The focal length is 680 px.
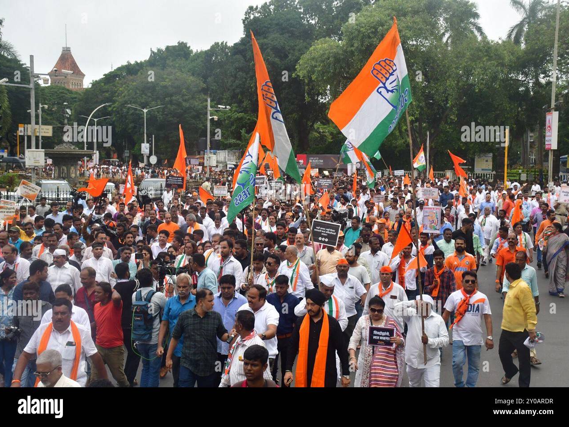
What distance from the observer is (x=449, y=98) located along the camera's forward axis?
4058 cm

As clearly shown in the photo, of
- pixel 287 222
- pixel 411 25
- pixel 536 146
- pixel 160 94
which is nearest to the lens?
pixel 287 222

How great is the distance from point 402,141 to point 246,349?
48959 millimetres

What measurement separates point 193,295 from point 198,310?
0.76 meters

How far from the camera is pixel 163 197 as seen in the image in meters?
22.6

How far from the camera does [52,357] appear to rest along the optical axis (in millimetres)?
4843

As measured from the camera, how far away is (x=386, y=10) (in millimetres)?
40521

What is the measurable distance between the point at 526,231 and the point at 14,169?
38.9m

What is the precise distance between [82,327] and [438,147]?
168 feet

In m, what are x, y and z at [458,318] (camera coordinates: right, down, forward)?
(1.87, 1.12, 7.23)

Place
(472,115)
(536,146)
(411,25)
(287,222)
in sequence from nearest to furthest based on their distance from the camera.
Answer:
(287,222) < (411,25) < (472,115) < (536,146)

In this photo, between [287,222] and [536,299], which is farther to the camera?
[287,222]

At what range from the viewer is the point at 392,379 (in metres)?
6.05

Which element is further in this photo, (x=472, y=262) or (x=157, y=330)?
(x=472, y=262)

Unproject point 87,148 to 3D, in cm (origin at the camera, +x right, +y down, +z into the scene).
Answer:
(-2318, -768, 7935)

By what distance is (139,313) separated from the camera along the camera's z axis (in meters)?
7.08

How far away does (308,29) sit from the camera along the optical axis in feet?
186

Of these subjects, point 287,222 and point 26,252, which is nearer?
point 26,252

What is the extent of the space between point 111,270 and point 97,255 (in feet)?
0.85

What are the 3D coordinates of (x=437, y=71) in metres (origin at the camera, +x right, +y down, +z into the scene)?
(8.97, -8.35, 39.64)

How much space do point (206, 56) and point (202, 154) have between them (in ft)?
39.7

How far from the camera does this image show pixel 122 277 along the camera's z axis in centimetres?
773

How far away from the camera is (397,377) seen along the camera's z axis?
20.0ft
